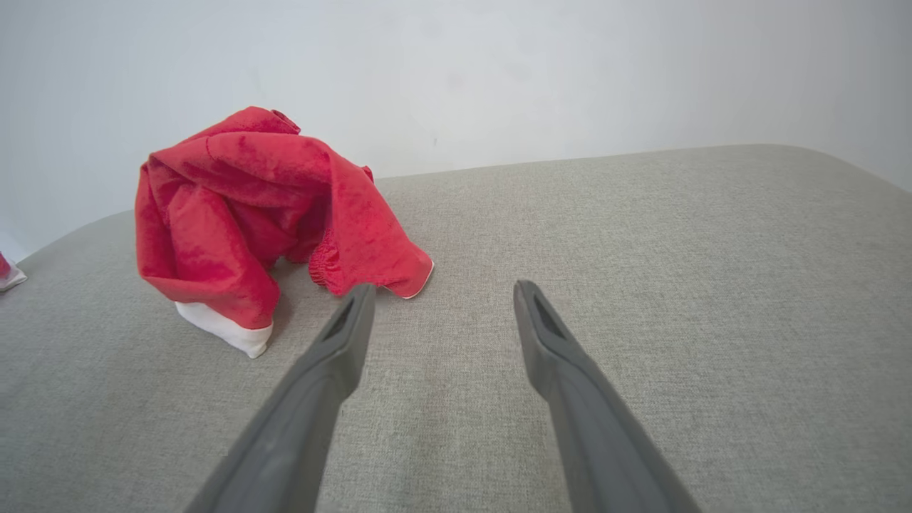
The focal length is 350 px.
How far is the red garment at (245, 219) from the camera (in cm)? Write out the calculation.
Real size ≈ 14.7 cm
Edges: (136, 242), (378, 191)
Size in pixels = √((378 - 136)² + (242 - 191)²) = 247 px
Depth = focal length × real size / size in pixels = 350 × 14.7 / 247 = 20.8 cm
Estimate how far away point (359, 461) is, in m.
0.163
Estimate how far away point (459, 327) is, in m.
0.210
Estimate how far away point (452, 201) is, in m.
0.344
